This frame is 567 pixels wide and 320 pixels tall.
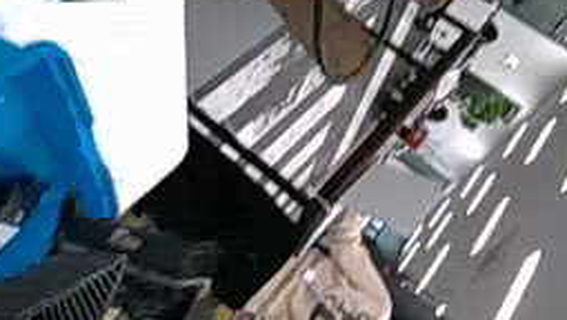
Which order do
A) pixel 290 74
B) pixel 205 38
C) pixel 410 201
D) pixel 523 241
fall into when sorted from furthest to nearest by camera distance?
1. pixel 523 241
2. pixel 290 74
3. pixel 205 38
4. pixel 410 201

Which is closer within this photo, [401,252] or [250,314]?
[250,314]

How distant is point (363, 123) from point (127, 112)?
6831mm

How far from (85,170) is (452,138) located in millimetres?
9932

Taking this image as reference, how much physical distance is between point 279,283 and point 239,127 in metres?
1.665

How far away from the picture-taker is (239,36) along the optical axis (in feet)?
8.024

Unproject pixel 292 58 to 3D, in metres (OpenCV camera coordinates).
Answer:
(0.063, -0.697, 3.267)

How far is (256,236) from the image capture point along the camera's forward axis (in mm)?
1845

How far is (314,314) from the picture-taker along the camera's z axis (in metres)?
1.774

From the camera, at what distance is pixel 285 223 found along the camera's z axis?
1881 millimetres

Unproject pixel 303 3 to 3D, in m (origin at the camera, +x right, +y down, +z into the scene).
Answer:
(0.065, -0.506, 1.519)

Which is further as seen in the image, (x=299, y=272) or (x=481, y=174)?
(x=481, y=174)

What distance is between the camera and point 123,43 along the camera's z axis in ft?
1.711

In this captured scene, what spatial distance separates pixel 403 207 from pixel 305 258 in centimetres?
53.8

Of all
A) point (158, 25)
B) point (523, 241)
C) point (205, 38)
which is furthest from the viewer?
point (523, 241)

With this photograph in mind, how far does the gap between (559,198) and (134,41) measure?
21.194 feet

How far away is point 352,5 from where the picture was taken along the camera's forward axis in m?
3.549

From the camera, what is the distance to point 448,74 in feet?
6.151

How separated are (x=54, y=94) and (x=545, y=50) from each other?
387.46 inches

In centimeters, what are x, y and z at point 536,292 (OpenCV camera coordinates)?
(248.7, 129.7, 470.9)

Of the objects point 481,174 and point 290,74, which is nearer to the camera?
point 290,74

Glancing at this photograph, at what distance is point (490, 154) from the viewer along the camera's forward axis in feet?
31.315

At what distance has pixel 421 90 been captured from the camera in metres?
1.762
